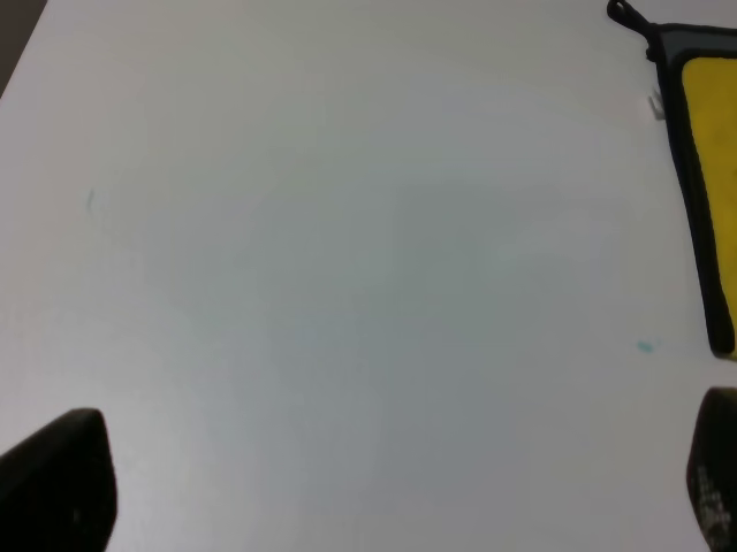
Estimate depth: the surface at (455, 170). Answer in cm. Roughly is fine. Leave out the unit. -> 46
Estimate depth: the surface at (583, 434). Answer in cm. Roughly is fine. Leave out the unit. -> 37
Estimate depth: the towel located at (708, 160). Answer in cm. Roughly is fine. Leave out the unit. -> 48
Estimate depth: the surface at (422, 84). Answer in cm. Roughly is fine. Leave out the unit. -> 50
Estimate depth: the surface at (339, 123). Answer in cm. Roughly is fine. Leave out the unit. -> 48
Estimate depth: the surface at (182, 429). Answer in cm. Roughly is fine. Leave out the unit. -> 35
